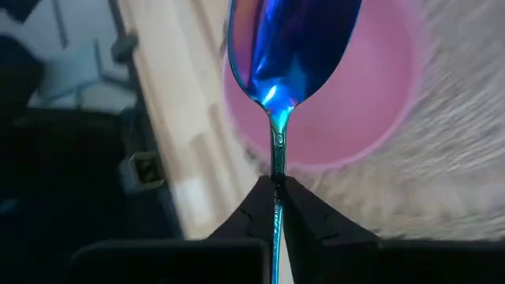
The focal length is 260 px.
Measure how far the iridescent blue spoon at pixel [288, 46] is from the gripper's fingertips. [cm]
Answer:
5.6 centimeters
